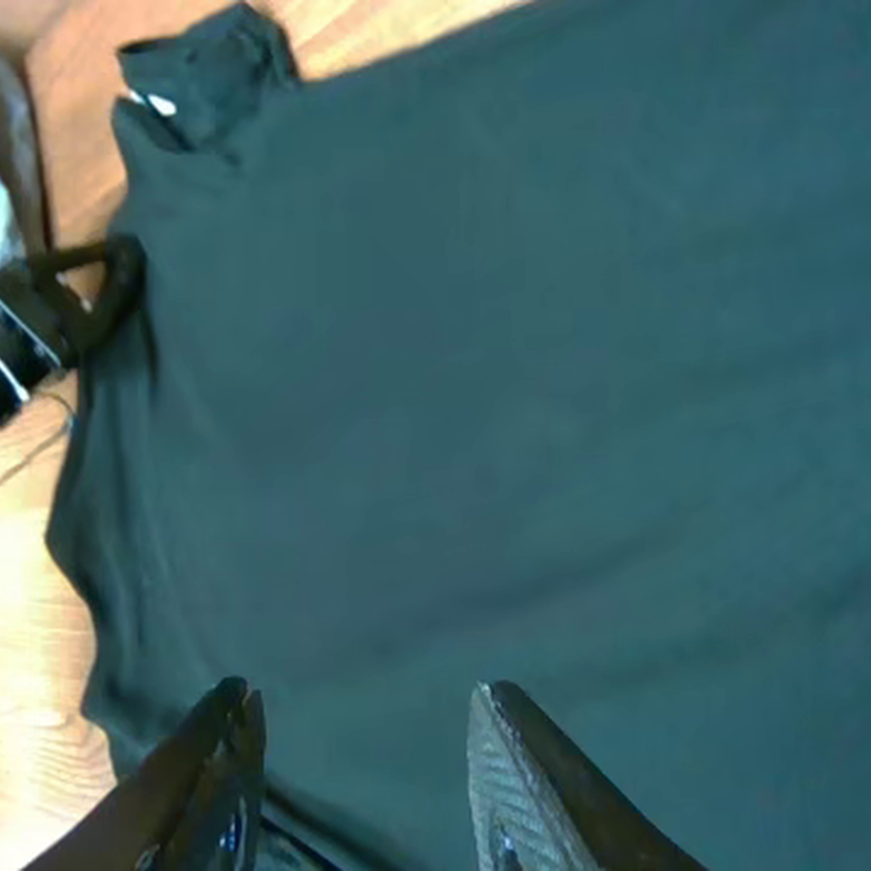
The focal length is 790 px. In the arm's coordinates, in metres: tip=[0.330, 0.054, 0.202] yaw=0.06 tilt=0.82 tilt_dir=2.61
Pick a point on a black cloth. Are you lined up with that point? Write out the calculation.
Black cloth: pixel (615, 385)
Going straight down, the gripper lands at: (801, 536)
Error right in the image ≈ -0.065 m
Error up in the image ≈ 0.051 m
Image right, in the arm's axes = (cos(yaw), sin(yaw)) = (cos(0.06), sin(0.06)) = (0.998, 0.060)
Image up, in the arm's axes = (-sin(yaw), cos(yaw)) = (-0.060, 0.998)
Move = error right × image right + error up × image up = -0.065 × (0.998, 0.060) + 0.051 × (-0.060, 0.998) = (-0.068, 0.047) m
New position = tip + move = (0.330, 0.054) + (-0.068, 0.047) = (0.262, 0.101) m
Length of the move = √((-0.068)² + 0.047²) = 0.083 m
Lined up (within 0.02 m)? 0.083 ≥ 0.02, so no
